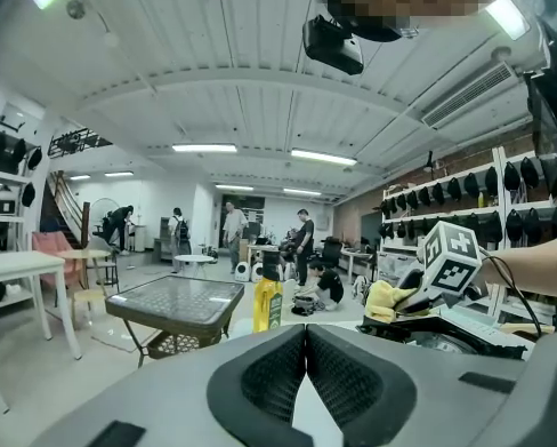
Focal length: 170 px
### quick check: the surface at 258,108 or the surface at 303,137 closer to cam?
surface at 258,108

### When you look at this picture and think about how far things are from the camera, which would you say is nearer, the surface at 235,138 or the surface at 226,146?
surface at 226,146

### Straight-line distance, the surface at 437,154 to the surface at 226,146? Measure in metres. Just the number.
3.70

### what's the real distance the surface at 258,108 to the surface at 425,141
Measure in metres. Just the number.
2.95

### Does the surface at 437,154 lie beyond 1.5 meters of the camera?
Yes

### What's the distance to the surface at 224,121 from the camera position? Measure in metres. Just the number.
2.92

